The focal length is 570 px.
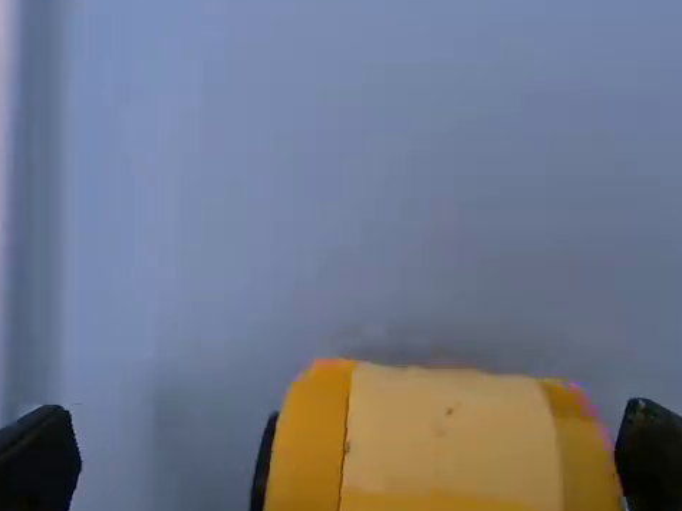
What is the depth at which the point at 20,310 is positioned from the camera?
0.423ft

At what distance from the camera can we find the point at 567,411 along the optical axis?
8.6 cm

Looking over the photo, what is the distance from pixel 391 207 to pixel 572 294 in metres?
0.04

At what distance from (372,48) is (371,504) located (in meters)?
0.10

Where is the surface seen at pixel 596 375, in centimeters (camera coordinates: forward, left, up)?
(11.9, -5.3, -2.5)

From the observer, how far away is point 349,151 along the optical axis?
12.6 cm

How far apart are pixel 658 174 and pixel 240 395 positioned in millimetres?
103

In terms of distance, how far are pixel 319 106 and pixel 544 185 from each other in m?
0.05

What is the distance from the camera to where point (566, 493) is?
7.7 centimetres

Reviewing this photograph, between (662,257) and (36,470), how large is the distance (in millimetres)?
124

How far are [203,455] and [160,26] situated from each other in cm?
9.9

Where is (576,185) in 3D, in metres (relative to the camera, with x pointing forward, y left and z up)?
(0.123, -0.052, 0.015)

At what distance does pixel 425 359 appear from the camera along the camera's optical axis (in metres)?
0.12

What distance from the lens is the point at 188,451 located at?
0.12m

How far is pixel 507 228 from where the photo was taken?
12.2 cm

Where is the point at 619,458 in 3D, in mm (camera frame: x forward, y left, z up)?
(95, -47, -34)

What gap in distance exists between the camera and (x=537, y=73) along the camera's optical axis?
0.414 feet

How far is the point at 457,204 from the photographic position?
0.12m
